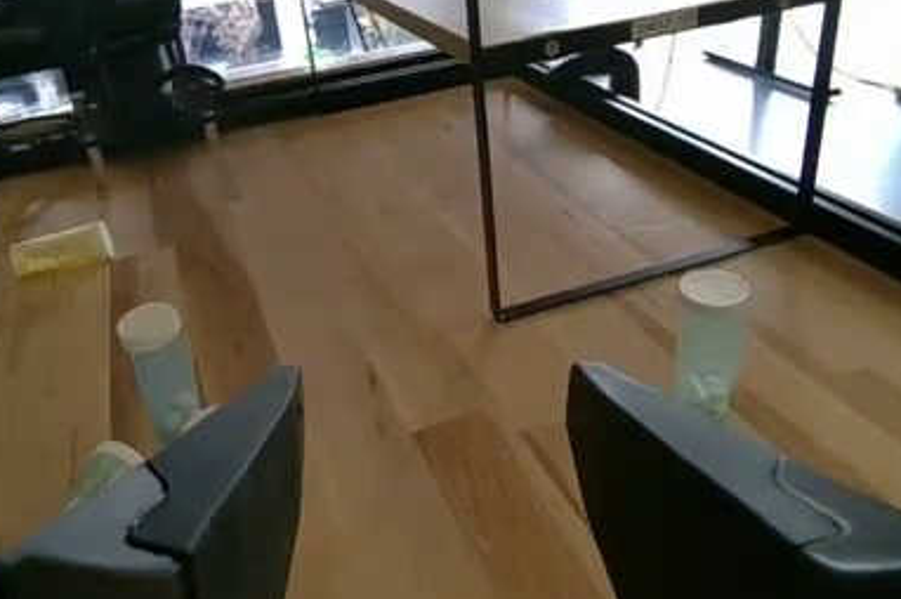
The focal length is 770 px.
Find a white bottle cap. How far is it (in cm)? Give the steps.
Location: (149, 328)
Edge pixels: (121, 341), (178, 312)
Size in pixels = sqrt((178 - 121)**2 + (341 - 312)**2) = 64 px
Real size ~ 2.7 cm
Distance from the camera = focal length * real size / size in pixels = 770 * 2.7 / 64 = 32.5 cm
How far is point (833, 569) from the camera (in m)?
0.06
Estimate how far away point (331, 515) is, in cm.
30.7
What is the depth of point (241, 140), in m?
0.70
